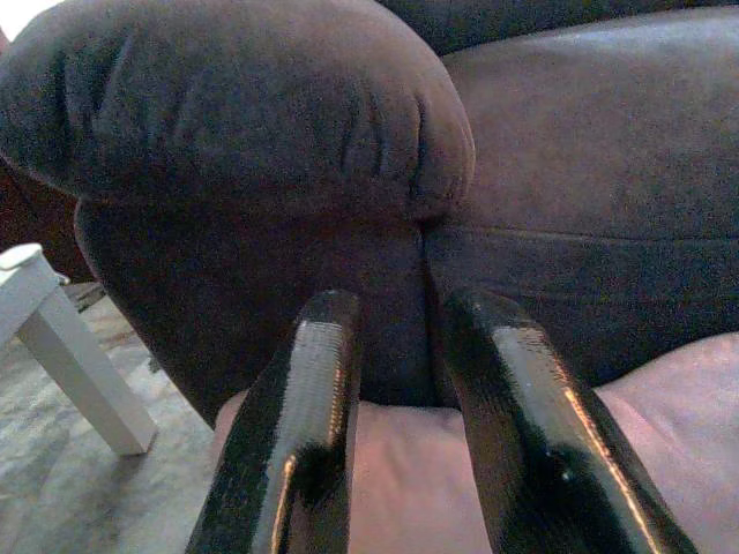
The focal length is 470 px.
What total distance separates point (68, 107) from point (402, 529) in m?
0.305

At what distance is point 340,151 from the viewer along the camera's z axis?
237 millimetres

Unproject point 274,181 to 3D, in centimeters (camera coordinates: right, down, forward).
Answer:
(-5.2, -4.9, 24.1)

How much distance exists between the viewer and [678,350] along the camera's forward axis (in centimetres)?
33.7

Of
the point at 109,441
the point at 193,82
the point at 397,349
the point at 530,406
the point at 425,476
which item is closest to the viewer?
the point at 530,406

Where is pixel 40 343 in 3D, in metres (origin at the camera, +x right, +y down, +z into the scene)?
(-0.425, 0.086, 0.593)

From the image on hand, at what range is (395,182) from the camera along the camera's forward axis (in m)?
0.251

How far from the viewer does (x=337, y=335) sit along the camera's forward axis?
0.242ft

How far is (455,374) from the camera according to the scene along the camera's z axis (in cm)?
9.7

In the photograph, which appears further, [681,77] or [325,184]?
[681,77]

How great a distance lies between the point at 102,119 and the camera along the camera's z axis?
22.5 cm

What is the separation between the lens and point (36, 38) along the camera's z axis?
0.229 meters

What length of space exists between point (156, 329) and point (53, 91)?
0.628 feet

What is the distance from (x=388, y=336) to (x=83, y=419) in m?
0.739

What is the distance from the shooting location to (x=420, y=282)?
12.89 inches

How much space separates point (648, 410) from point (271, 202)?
276 mm

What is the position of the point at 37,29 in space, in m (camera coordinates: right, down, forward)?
(-0.167, -0.123, 0.232)

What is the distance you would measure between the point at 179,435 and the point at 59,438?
225 millimetres

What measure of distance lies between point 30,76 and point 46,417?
83.4 cm

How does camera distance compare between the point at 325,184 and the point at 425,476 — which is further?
the point at 425,476

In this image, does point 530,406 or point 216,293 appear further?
point 216,293

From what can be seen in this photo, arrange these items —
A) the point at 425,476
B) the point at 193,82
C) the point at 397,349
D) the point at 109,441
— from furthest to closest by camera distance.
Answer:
1. the point at 109,441
2. the point at 397,349
3. the point at 425,476
4. the point at 193,82

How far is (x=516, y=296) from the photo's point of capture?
1.068 feet
